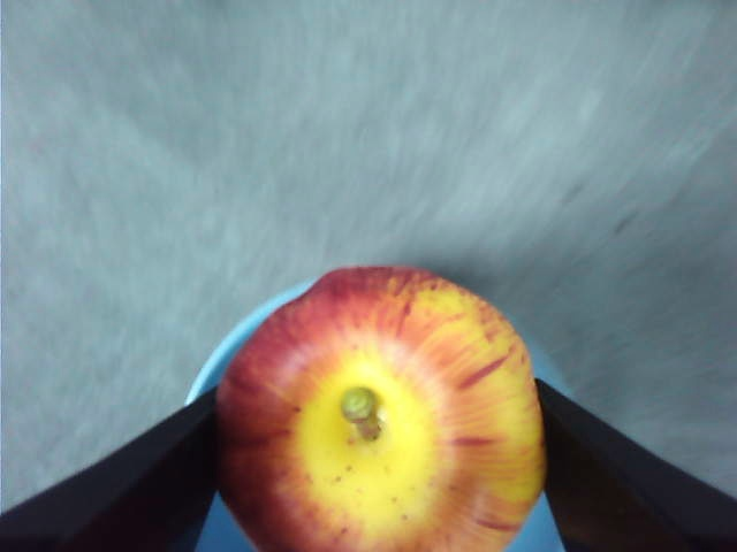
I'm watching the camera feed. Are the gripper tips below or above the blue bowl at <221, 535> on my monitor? above
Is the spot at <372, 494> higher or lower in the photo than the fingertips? lower
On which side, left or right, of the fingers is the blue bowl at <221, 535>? left
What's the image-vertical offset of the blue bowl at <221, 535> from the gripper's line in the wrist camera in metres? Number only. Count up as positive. -0.061
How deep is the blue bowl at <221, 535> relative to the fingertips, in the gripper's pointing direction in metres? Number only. 0.017
